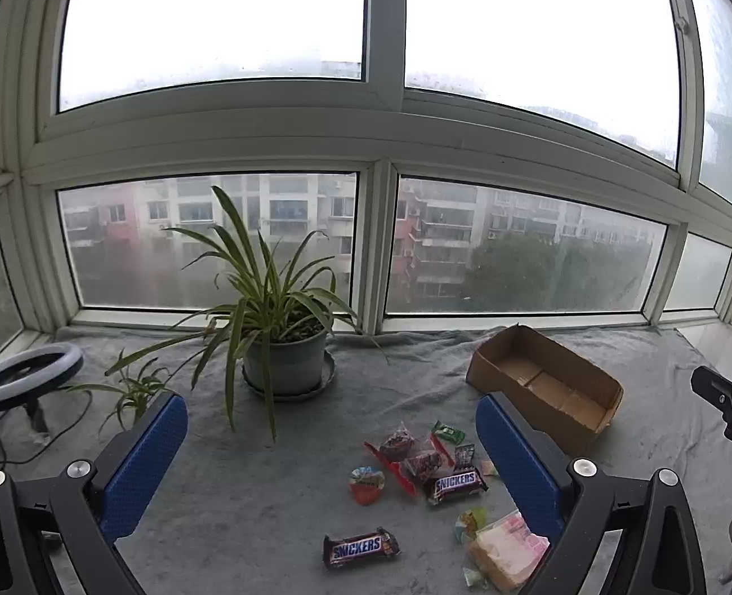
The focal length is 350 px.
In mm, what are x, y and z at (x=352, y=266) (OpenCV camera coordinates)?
(-26, -58, 645)

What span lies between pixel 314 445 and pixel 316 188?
16.20 inches

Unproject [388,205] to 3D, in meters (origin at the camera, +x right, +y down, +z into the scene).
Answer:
(0.039, -0.151, 0.557)

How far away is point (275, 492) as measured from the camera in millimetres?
352

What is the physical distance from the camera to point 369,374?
0.570m

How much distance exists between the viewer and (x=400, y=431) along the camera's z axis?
428 millimetres

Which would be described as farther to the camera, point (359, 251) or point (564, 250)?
point (564, 250)

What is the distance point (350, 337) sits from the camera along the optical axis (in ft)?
2.094

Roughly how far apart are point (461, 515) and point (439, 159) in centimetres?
49.6

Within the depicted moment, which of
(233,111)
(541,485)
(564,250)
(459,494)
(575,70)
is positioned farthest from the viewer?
(564,250)

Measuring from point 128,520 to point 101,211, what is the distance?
0.694m

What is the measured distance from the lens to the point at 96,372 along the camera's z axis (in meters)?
0.465

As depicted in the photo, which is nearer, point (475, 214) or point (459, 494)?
point (459, 494)

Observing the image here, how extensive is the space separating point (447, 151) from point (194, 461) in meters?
0.578

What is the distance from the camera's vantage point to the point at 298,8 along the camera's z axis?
399 mm

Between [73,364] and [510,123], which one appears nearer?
[73,364]

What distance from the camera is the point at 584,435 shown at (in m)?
0.389

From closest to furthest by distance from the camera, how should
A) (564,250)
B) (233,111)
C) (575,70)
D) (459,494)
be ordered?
1. (459,494)
2. (233,111)
3. (575,70)
4. (564,250)

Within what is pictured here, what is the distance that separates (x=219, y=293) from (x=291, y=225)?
203mm

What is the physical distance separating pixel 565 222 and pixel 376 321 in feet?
1.537

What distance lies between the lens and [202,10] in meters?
0.371

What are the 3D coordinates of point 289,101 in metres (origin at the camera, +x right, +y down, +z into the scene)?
(-0.109, -0.293, 0.448)

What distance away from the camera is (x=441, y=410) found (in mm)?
503
